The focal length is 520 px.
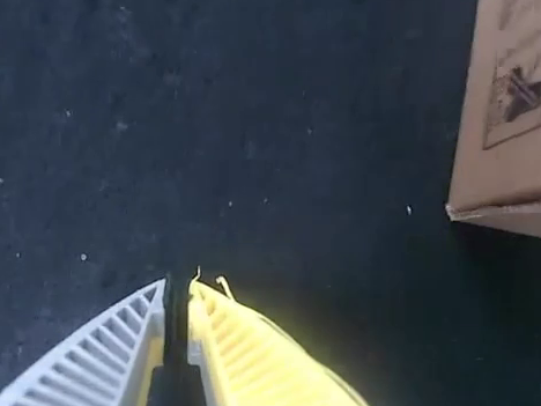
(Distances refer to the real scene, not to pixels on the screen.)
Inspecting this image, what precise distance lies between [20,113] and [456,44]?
0.121 m

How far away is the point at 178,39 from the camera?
14.3cm

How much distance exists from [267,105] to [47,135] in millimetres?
60

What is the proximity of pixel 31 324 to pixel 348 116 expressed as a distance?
10.0 centimetres

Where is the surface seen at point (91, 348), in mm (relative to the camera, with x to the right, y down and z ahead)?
(-34, 28, 99)

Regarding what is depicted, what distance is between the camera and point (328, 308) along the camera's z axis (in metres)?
0.141

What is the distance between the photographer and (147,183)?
0.138 m

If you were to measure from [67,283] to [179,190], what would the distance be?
38 millimetres

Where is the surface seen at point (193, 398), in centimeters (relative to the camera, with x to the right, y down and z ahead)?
(-1.9, 4.8, 12.9)

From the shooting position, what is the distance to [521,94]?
12.1 cm

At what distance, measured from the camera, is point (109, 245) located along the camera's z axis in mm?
135

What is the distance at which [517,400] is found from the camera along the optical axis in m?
0.144

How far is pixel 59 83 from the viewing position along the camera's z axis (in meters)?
0.138

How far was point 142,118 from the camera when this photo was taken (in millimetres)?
140

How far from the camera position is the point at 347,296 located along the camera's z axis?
14.2cm

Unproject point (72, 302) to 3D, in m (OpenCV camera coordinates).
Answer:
(-0.051, 0.026, 0.132)

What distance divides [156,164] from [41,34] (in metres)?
0.048

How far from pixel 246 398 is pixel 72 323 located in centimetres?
6.3
